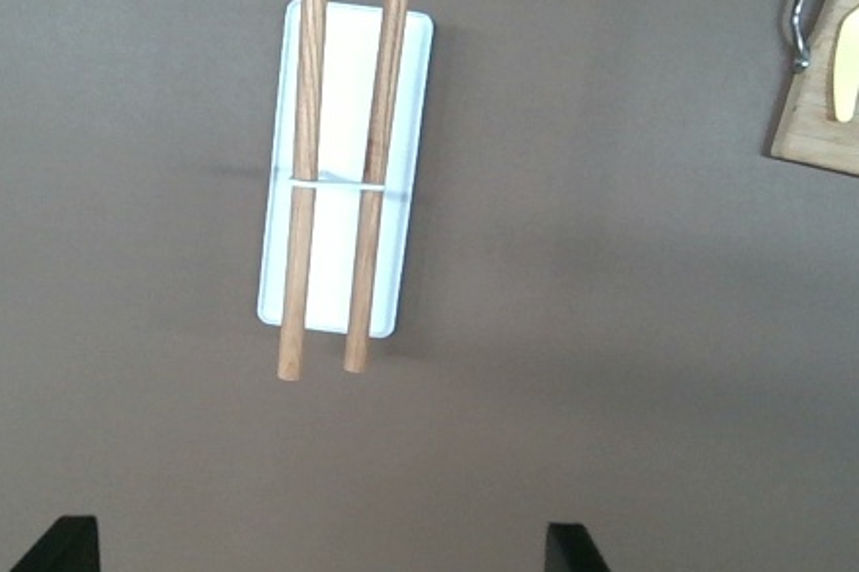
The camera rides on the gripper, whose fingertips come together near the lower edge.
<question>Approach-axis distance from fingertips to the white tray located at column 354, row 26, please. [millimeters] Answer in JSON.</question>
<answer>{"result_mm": 381}</answer>
